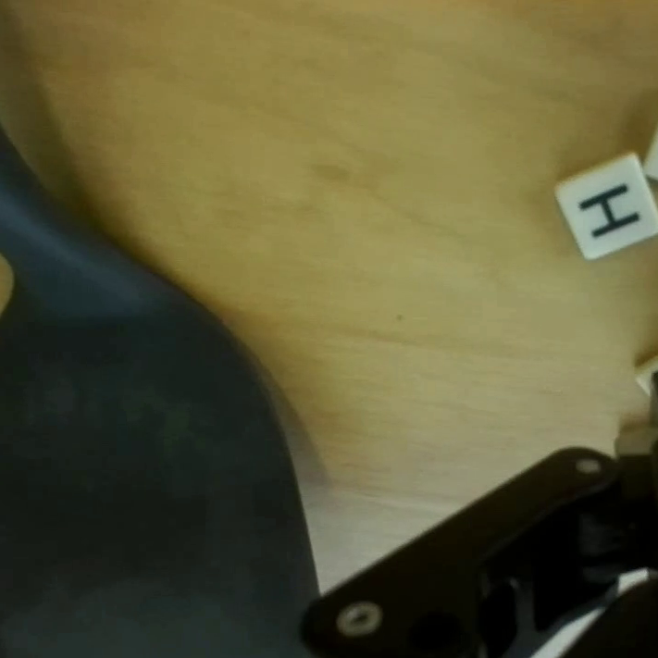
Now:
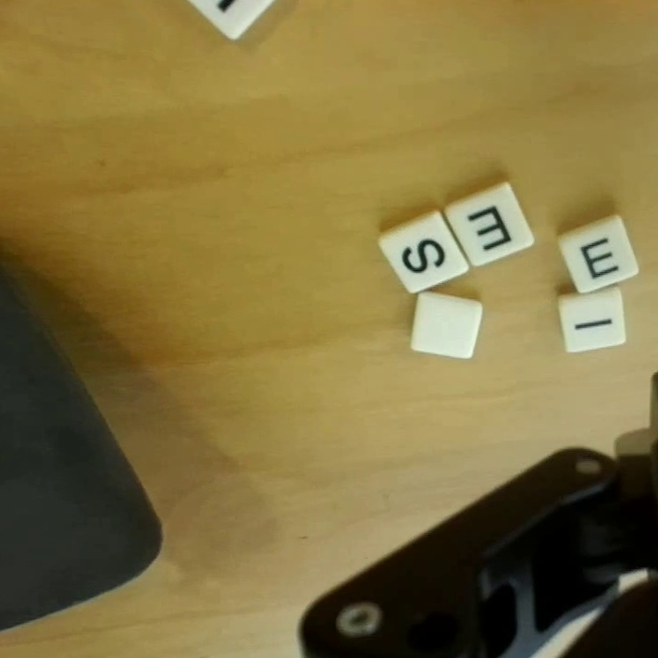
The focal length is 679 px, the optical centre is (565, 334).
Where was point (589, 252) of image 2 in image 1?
out of view
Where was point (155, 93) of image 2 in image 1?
[479, 274]
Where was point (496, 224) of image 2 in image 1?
out of view
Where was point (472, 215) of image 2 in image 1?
out of view
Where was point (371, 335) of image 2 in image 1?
hidden
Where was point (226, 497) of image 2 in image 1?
hidden
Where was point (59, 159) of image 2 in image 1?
[356, 303]
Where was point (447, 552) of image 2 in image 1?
on the gripper
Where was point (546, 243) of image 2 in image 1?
out of view
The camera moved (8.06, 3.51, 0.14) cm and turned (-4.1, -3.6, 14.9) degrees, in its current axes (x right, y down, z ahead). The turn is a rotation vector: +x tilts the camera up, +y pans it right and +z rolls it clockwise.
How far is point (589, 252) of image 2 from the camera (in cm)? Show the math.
Same point in image 1: out of view, so can't triangulate
Estimated depth ≈ 19.0 cm
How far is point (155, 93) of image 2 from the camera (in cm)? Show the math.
Same point in image 1: (479, 274)
Lens distortion: small
Corrected for the turn = (479, 274) rotated by (4.1, 3.6, -14.9) degrees = (502, 244)
Parallax in x = 502 − 155 = 347 px
Pixels from centre = 502 − 565 = -63 px
Depth = (focal length × move right − pixels from centre × move ahead) / parallax = (679 × 8.06 − (-63) × 0.14) / 347 = (5472.74 − (-8.82)) / 347 = 5481.56 / 347 = 15.8 cm
